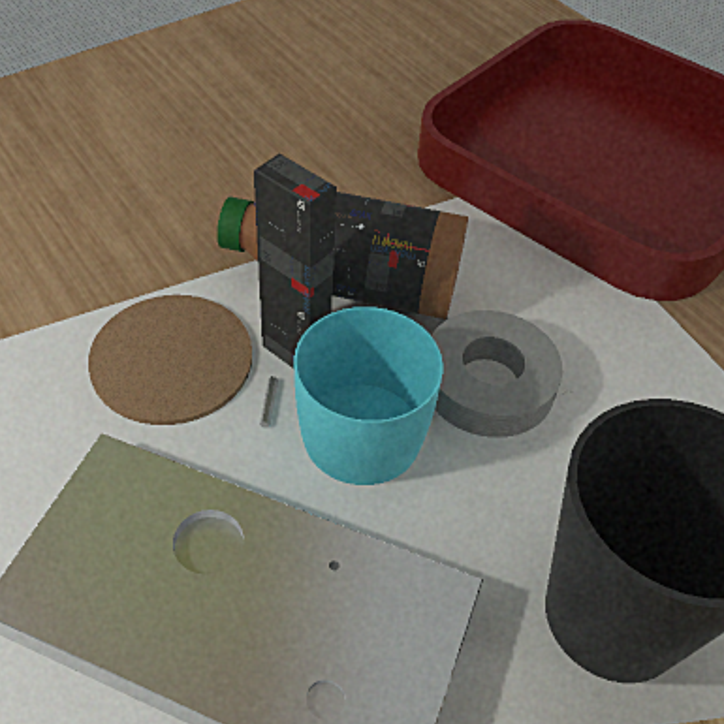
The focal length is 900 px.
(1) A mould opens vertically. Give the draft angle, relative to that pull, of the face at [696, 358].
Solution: 88 degrees
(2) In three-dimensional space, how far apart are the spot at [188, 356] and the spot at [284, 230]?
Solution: 10.8 cm
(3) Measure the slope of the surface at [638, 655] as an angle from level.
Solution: 83 degrees
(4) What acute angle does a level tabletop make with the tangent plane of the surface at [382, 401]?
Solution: 1 degree
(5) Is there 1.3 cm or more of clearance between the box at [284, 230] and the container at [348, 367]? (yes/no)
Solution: no
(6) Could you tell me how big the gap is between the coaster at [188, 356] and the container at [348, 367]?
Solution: 3.8 cm
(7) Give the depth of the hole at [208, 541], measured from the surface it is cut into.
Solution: 0.7 cm
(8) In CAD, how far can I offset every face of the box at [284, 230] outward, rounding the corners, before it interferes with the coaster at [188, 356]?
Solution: 0.6 cm
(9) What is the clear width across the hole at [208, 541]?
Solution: 3.1 cm
